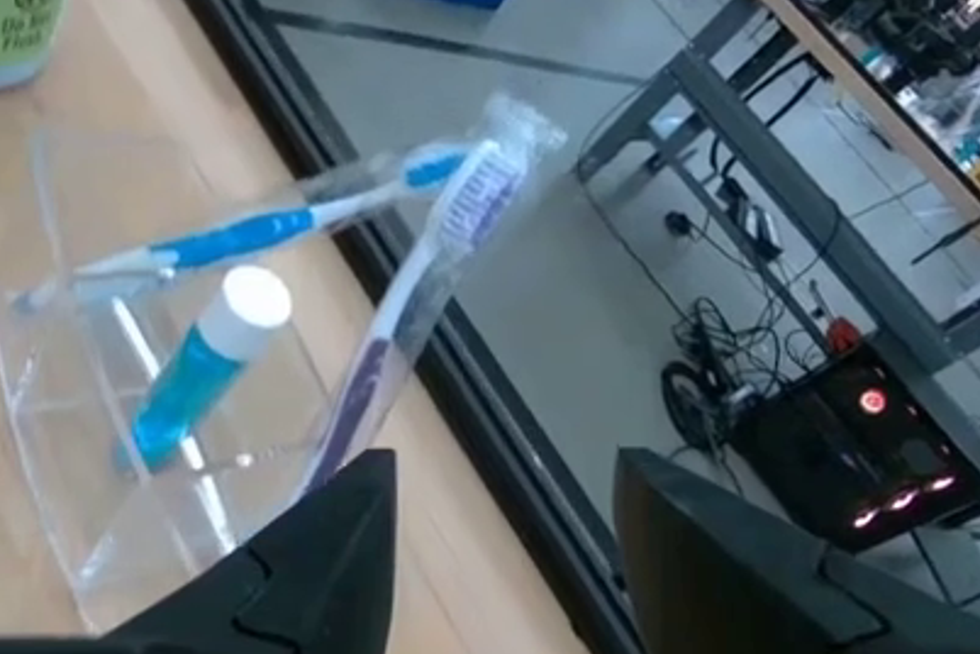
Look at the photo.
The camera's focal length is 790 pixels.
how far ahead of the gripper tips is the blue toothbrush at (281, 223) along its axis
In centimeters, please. Roughly 16.5 centimeters ahead of the tips.
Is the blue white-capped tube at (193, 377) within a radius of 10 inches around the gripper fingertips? Yep
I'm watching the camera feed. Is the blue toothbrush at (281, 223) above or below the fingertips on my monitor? The blue toothbrush at (281, 223) appears above the fingertips in the image.
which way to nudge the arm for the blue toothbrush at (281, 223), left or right Left, I think.
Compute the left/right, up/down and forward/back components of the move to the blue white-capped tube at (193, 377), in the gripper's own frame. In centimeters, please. Shift 8.6 centimeters left, 4.3 centimeters down and 13.7 centimeters forward.
